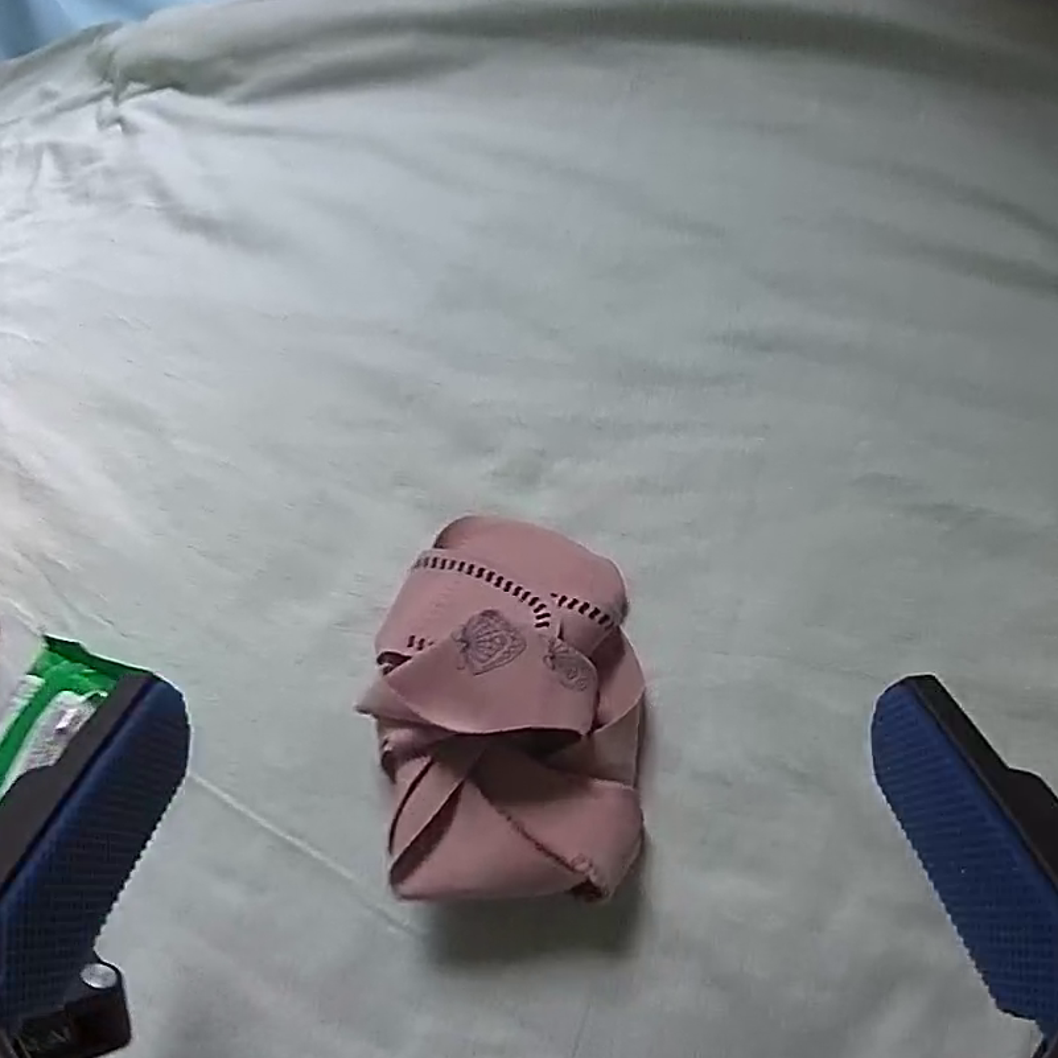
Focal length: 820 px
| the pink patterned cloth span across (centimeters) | 7.3 |
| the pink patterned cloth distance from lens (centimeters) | 18.5 |
